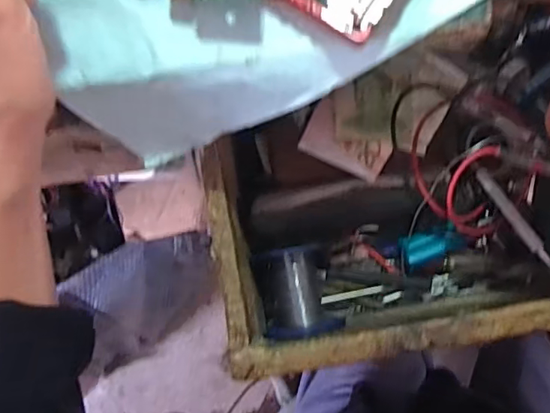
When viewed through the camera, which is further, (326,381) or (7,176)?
(326,381)

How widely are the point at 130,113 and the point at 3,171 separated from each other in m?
0.08

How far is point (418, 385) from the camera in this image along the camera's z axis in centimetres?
55.8

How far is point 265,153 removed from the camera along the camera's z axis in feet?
1.42

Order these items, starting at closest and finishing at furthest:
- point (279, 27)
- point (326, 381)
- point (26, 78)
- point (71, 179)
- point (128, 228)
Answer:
point (26, 78), point (279, 27), point (71, 179), point (326, 381), point (128, 228)

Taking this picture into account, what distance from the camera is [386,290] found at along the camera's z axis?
0.44 metres

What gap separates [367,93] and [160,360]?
831 millimetres

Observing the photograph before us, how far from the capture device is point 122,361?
107.5 cm

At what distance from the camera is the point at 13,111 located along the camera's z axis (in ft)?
0.80

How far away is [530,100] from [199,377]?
32.63 inches

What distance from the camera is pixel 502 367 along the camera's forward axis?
0.61 meters

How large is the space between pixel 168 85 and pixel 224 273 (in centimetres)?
13.0

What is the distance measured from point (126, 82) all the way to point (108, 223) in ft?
2.49

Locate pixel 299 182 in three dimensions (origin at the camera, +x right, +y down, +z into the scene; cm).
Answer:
(2.0, -1.9, 42.2)

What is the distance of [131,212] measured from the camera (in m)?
0.94

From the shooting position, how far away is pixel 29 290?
29.2 cm

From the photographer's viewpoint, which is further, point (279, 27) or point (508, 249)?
point (508, 249)

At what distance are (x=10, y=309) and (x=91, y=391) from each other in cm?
80.8

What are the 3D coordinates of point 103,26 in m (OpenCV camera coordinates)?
(-0.087, -0.091, 0.291)

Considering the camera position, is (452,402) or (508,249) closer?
(508,249)

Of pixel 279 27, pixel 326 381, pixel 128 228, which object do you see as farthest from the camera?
pixel 128 228

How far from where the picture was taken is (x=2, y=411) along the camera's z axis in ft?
1.00

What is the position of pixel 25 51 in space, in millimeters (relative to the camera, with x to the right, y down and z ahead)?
(-105, -64, 241)
